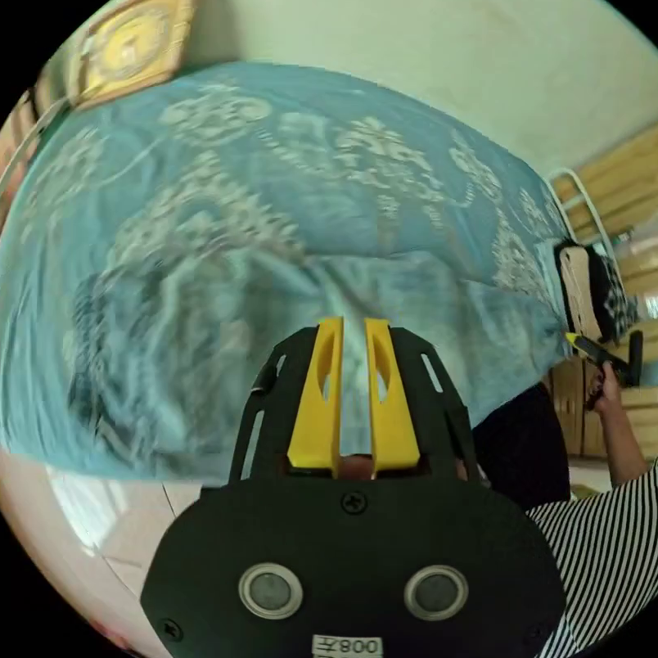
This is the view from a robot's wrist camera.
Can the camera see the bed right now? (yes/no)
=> Yes
